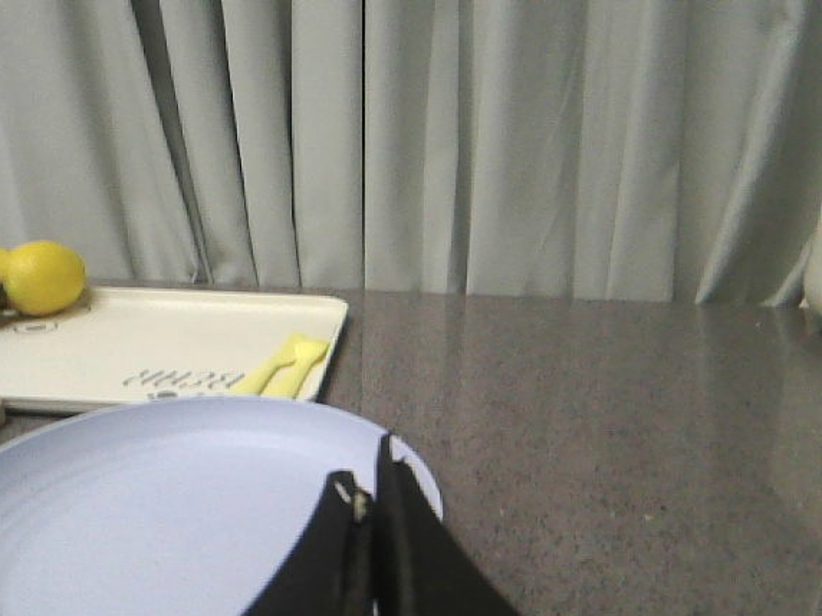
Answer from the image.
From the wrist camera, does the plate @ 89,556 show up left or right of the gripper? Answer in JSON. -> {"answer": "left"}
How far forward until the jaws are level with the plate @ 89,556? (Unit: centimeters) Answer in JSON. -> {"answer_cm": 16.7}
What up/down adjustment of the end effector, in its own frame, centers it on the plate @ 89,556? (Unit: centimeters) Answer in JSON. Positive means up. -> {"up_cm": -14.0}
